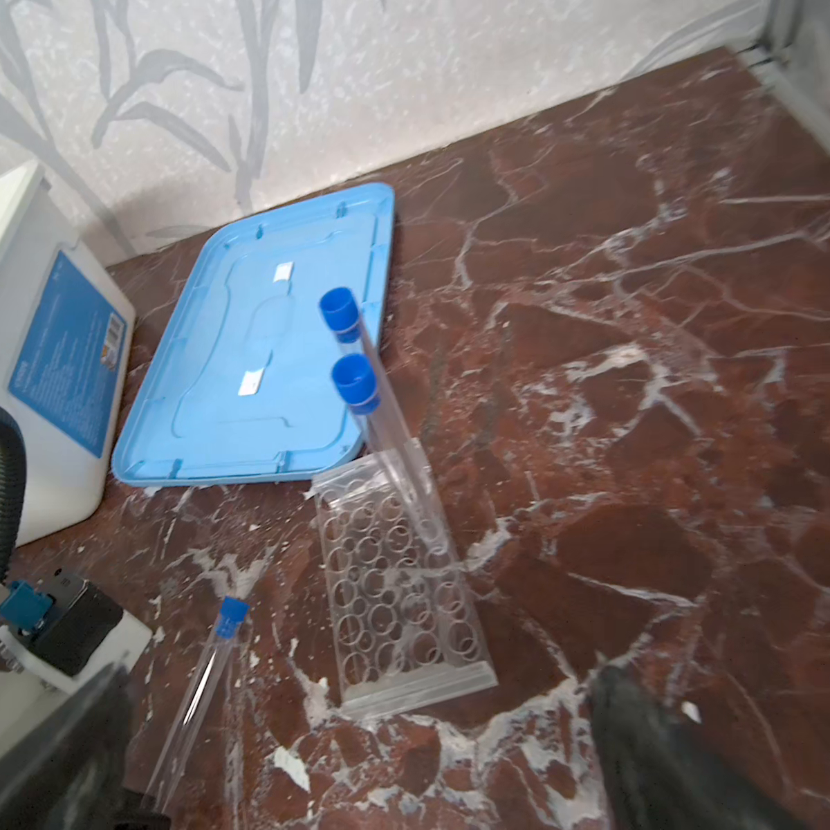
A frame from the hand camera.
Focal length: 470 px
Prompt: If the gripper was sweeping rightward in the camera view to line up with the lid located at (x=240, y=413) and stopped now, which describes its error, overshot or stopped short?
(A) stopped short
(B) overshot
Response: B

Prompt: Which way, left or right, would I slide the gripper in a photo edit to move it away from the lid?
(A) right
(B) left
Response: A

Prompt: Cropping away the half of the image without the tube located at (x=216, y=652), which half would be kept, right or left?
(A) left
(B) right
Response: A

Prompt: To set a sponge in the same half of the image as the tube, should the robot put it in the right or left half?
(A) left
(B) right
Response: A

